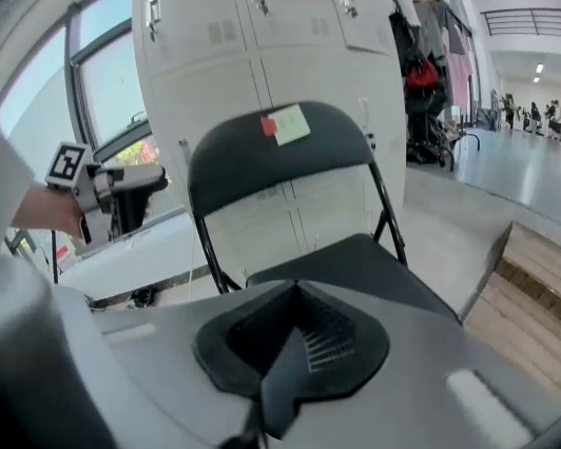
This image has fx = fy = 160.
Operator: Okay, how far behind pixel (202, 135) does pixel (411, 183) sit (m)? Tell me briefly.
Robot: Looks like 0.63 m.
Operator: Report the depth value at pixel (354, 205). Give it in m. Tell me briefly.
Robot: That's 0.60 m.
Operator: From this vantage point, how far off is pixel (418, 267) (m)? Tell me briefly.
Robot: That's 0.68 m.
Operator: Pixel (411, 183) to pixel (308, 192), how far (m)? Tell me briefly.
Robot: approx 1.06 m
Operator: Verify: pixel (188, 78) has smaller depth from the camera than pixel (169, 228).
Robot: yes
